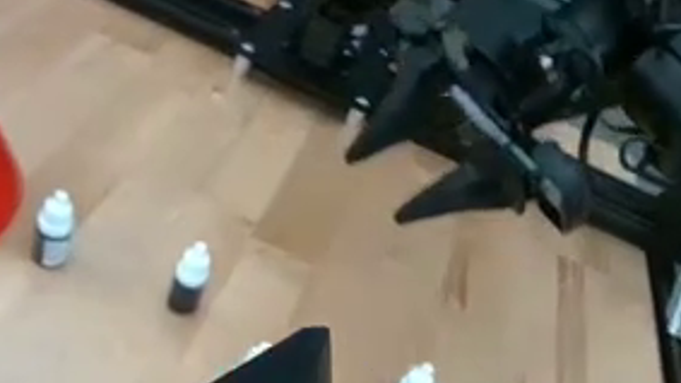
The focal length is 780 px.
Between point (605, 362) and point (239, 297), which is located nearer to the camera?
point (239, 297)

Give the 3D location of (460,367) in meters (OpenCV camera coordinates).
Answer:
(0.081, 0.117, 0.511)

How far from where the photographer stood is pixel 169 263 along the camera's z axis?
19.40 inches

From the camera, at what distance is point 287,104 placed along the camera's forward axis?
26.77 inches

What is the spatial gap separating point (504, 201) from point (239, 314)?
0.573ft

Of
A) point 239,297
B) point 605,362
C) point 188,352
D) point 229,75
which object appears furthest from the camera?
point 229,75

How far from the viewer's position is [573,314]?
59.8cm

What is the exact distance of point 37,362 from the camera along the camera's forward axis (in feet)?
1.339

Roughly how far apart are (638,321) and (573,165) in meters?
0.269

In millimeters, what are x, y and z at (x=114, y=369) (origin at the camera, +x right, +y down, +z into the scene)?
(-119, 95, 419)

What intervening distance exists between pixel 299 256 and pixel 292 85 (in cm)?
21.3

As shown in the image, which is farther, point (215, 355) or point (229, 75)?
point (229, 75)

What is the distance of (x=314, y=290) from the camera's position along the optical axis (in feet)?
1.700

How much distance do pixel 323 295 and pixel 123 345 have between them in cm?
13.6

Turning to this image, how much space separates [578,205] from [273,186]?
0.802 ft

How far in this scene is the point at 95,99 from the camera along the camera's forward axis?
590mm

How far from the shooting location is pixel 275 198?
0.578 meters

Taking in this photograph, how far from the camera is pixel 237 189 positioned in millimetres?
570

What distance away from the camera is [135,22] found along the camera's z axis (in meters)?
0.694

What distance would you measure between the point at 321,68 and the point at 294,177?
13.0 centimetres

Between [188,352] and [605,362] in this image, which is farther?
[605,362]

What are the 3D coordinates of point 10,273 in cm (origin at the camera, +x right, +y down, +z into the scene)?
(-18.1, 4.6, 44.6)

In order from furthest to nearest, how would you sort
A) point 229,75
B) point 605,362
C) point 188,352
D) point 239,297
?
point 229,75 → point 605,362 → point 239,297 → point 188,352
